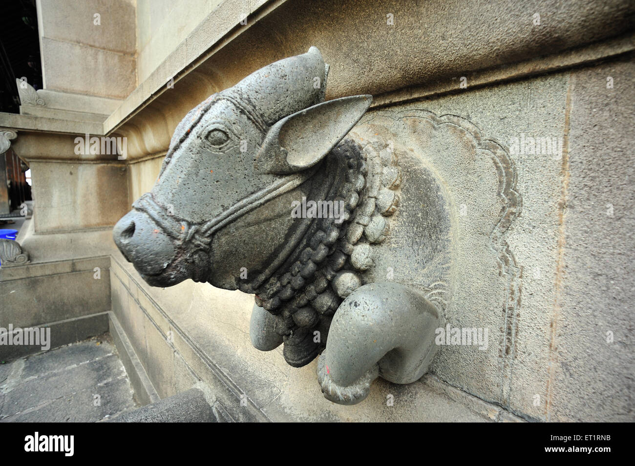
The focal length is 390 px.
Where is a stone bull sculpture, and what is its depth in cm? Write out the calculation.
Pixel: (275, 245)
Edges: (202, 103), (397, 382)
Size in the image = √((397 - 202)² + (382 - 103)²) = 340 px
Real size ≈ 52.0 cm
Depth = focal length × real size / size in the image = 390 × 52.0 / 340 = 59.6 cm
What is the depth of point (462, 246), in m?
0.661
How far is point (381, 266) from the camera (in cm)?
66.9
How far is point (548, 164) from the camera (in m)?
0.573
